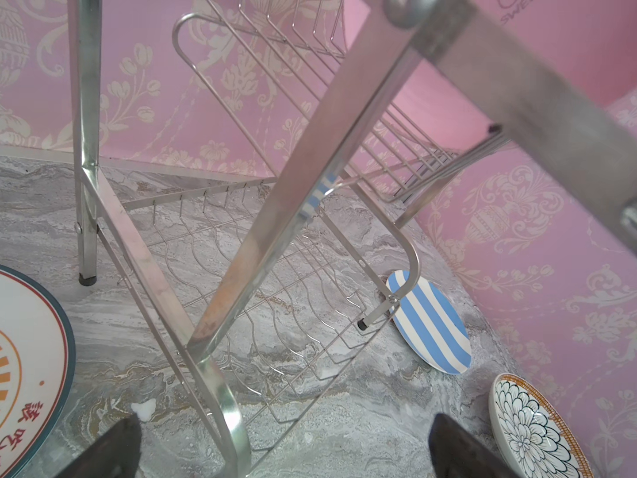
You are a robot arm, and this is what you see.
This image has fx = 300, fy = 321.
Is the dish rack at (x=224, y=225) left or right of the gripper, and by how much, in millimeters?
left: 94 mm
How much reach is still needed along the approach axis to get level with the dish rack, in millimeters?
376 mm
